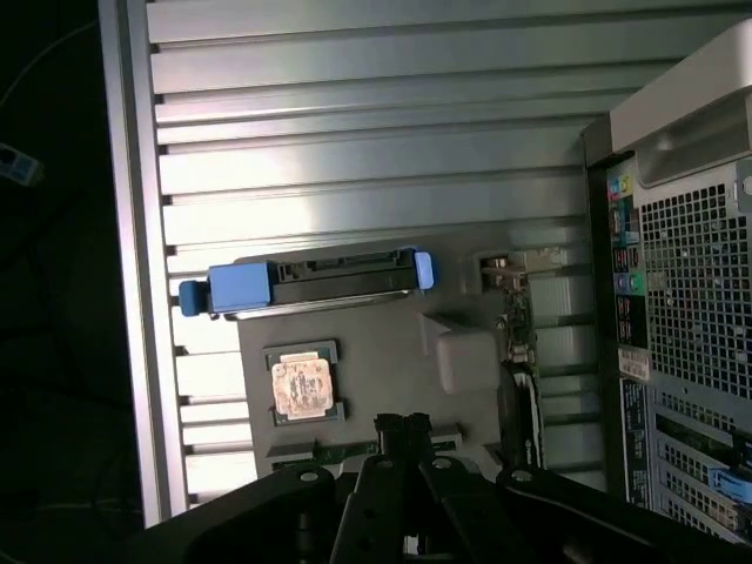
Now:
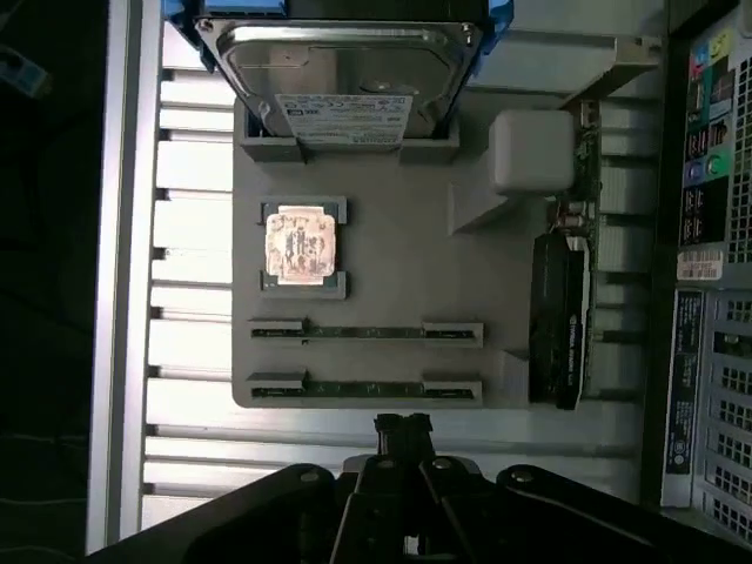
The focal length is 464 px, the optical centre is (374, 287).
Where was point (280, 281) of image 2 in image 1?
[289, 417]
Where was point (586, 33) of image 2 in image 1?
[519, 167]
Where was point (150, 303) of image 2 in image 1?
[183, 442]
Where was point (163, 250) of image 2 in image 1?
[188, 397]
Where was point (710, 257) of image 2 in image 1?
[640, 360]
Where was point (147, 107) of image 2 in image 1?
[157, 280]
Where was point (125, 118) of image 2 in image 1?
[140, 291]
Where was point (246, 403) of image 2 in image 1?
hidden
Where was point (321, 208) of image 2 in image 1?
[315, 353]
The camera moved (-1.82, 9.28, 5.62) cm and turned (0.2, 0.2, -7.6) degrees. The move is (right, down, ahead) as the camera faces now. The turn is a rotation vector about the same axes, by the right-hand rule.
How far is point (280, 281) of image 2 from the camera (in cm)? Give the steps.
In image 1: (289, 417)
Lens distortion: small
With the camera's turn undone = (289, 417) rotated by (-0.2, -0.2, 7.6) degrees = (271, 406)
Shift in y = 406 - 281 = 125 px
Pixels from centre = 406 - 287 = 119 px
Depth = (focal length · move down - pixels from centre · move ahead) / shift = (464 · 9.28 - 119 · 5.62) / 125 = (4305.92 - 668.78) / 125 = 3637.14 / 125 = 29.1 cm
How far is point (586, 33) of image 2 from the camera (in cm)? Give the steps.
In image 1: (519, 167)
Lens distortion: small
With the camera's turn undone = (519, 167) rotated by (-0.2, -0.2, 7.6) degrees = (532, 189)
Shift in y = 189 - 33 = 156 px
Pixels from centre = 189 - 287 = -98 px
Depth = (focal length · move down - pixels from centre · move ahead) / shift = (464 · 9.28 - (-98) · 5.62) / 156 = (4305.92 - (-550.76)) / 156 = 4856.68 / 156 = 31.1 cm
